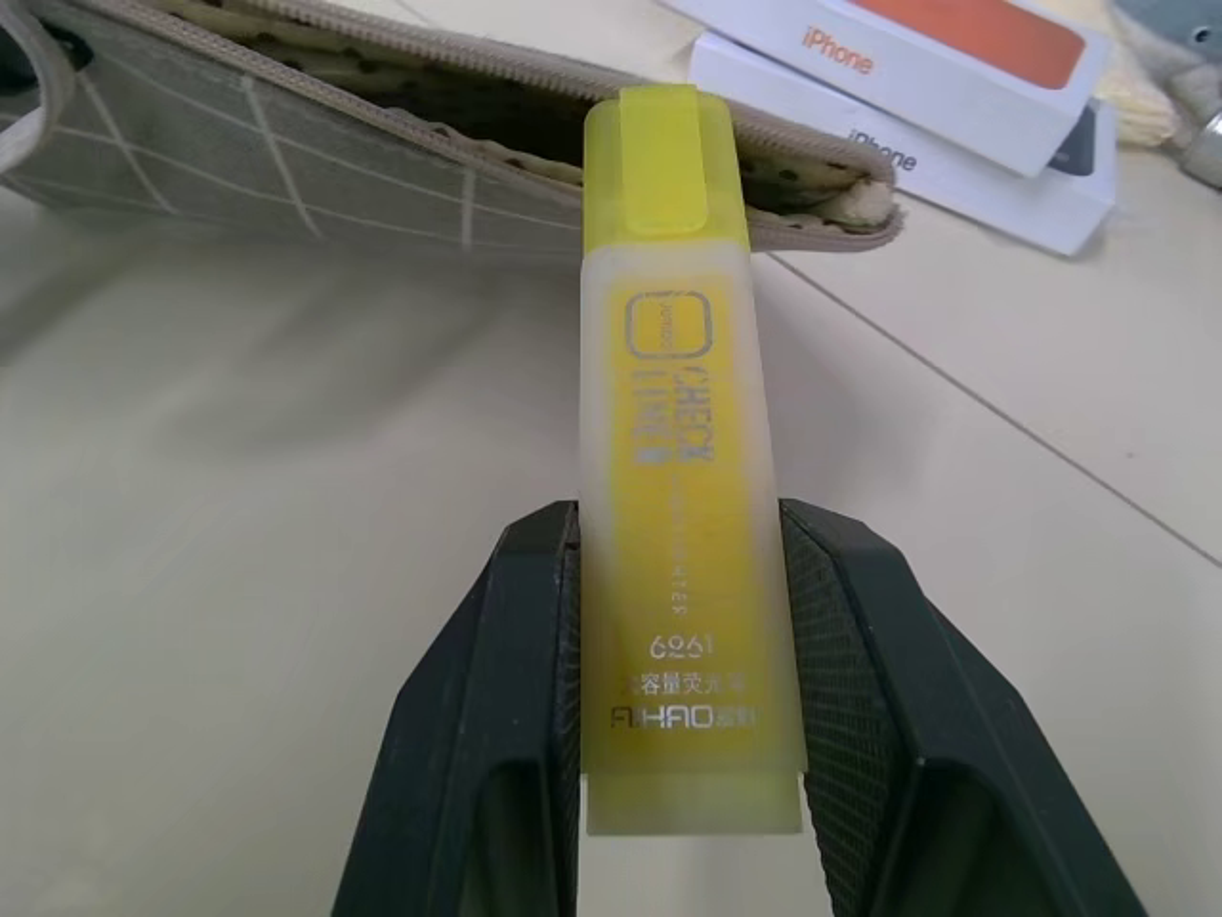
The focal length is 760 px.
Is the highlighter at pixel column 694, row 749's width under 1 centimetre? No
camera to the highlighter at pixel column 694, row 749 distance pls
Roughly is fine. 8 centimetres
